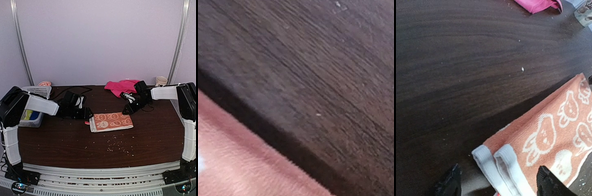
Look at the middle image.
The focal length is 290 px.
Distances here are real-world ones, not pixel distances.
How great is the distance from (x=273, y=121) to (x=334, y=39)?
0.046 meters

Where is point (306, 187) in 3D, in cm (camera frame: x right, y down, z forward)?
(0.5, 3.4, 10.8)

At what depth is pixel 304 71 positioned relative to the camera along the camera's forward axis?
0.127m

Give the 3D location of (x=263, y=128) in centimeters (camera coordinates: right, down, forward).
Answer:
(-1.4, 1.4, 12.7)

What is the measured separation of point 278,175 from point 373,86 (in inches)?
2.16

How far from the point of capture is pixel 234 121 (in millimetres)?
120

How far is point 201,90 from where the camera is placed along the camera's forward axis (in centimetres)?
13.3

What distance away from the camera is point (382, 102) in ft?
0.399

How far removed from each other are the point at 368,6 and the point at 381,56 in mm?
25

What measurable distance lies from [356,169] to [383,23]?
66 millimetres

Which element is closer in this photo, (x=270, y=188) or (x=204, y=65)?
(x=270, y=188)

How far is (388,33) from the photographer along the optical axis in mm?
125

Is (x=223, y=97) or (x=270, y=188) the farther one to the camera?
(x=223, y=97)

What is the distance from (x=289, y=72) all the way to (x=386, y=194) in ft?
0.227

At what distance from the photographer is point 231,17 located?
0.135 m

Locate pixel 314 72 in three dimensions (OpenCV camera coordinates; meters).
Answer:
(0.008, -0.011, 0.127)

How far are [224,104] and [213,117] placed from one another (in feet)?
0.051

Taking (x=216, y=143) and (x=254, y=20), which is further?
(x=254, y=20)

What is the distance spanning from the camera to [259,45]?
132 mm

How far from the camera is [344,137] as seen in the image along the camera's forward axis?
0.122 meters

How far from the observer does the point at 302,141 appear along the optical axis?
124mm
